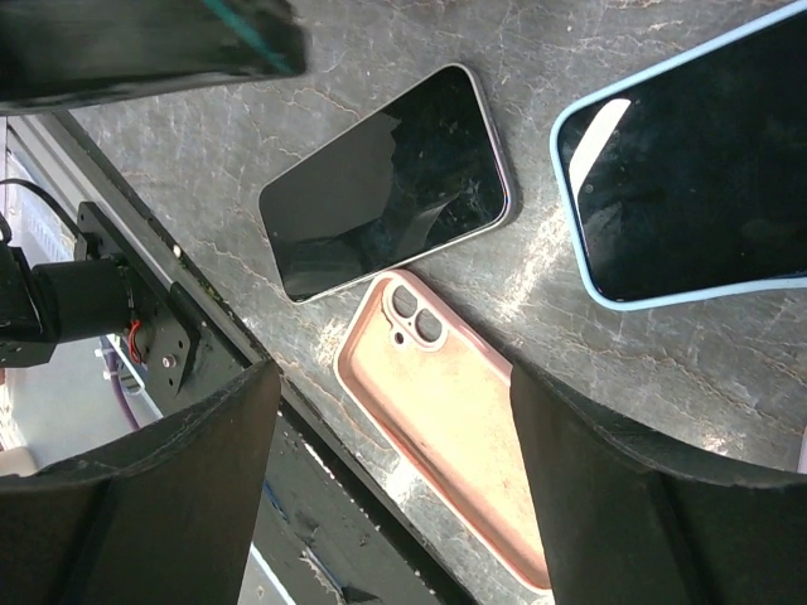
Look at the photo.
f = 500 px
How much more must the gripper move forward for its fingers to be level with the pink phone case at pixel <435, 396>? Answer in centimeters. Roughly 3.9cm.
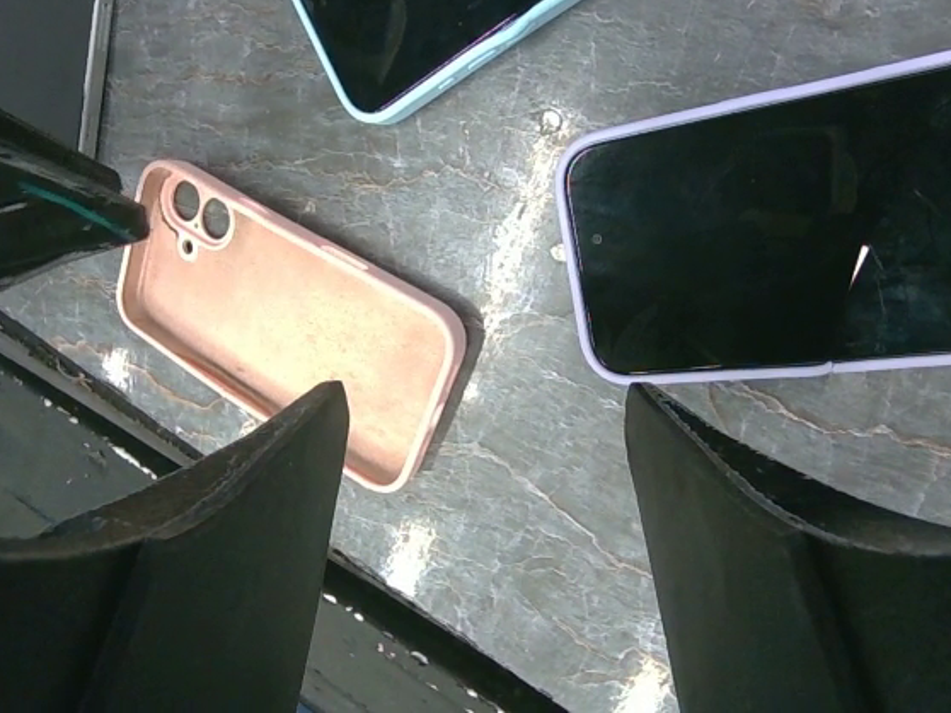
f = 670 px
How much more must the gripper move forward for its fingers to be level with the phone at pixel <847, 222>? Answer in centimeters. Roughly 4.4cm.
